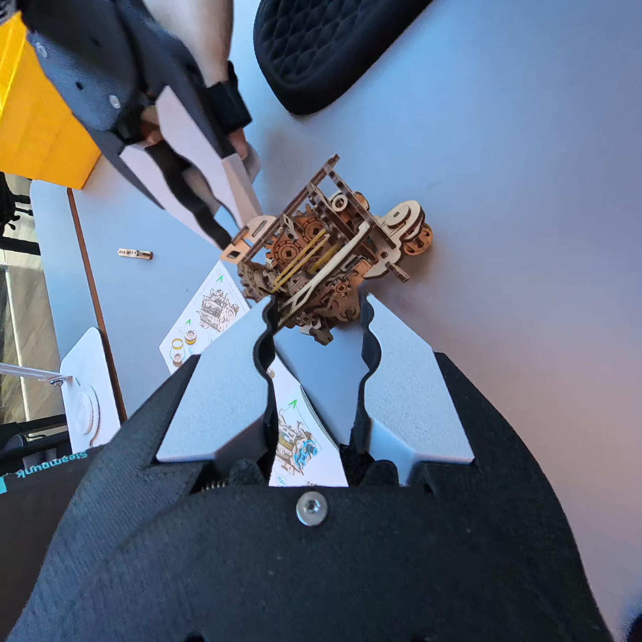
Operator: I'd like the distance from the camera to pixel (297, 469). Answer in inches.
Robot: About 8.4 in
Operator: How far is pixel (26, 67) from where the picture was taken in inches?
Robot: About 11.6 in
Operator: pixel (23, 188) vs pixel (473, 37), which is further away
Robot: Pixel (23, 188)
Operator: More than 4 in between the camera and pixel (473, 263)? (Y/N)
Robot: Y
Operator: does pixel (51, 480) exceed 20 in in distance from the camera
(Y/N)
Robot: N
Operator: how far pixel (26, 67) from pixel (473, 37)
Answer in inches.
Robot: About 17.7 in
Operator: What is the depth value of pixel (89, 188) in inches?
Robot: About 17.0 in
